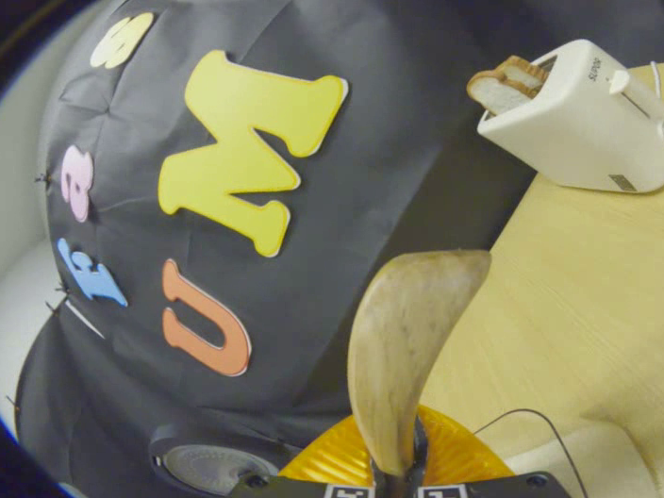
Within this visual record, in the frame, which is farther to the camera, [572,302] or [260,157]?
[260,157]

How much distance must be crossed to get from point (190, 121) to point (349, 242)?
0.402 metres

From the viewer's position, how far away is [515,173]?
1.419ft

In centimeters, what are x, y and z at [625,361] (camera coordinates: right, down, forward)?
(24.8, 10.1, 15.7)

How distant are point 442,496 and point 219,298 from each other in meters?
0.656

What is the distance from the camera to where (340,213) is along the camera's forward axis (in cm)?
51.5

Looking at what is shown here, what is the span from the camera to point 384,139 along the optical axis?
446 millimetres

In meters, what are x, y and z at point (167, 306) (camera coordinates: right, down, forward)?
(-0.426, 0.142, 0.696)

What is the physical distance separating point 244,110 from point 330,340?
535 millimetres

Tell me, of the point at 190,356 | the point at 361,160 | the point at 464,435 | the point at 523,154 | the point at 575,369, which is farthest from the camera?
the point at 190,356

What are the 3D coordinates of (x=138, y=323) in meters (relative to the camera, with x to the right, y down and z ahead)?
(-0.587, 0.214, 0.756)

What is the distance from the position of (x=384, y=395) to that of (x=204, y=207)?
22.31 inches

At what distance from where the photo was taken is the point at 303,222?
21.06 inches

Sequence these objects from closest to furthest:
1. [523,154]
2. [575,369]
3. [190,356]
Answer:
[575,369]
[523,154]
[190,356]

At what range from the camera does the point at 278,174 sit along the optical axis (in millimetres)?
505

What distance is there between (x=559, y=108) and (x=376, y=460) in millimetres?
318

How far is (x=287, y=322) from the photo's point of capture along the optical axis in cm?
63.2

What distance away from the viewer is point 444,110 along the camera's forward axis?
1.342 ft

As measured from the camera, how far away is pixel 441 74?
0.382 m

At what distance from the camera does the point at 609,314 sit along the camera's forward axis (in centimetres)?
20.2

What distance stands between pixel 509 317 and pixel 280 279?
1.354 feet

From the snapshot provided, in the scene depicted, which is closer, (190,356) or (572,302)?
(572,302)

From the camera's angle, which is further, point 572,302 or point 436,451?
point 572,302
